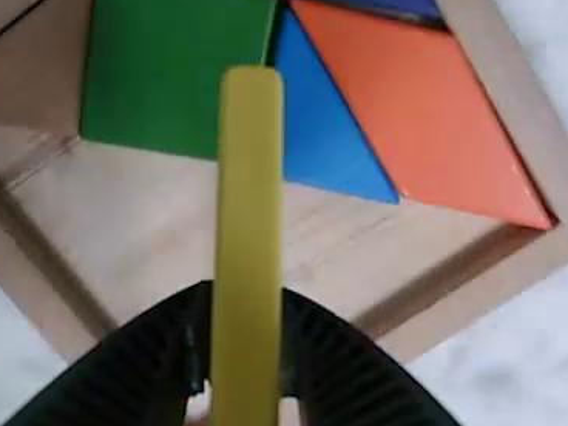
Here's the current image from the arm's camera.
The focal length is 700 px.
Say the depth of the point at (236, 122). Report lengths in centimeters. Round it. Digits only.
11

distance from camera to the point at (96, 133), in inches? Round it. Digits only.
6

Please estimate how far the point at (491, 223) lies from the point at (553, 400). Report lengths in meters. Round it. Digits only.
0.06

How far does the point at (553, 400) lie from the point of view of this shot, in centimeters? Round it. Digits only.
20

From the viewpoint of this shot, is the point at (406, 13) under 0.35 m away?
Yes.

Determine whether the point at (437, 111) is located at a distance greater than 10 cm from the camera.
Yes.

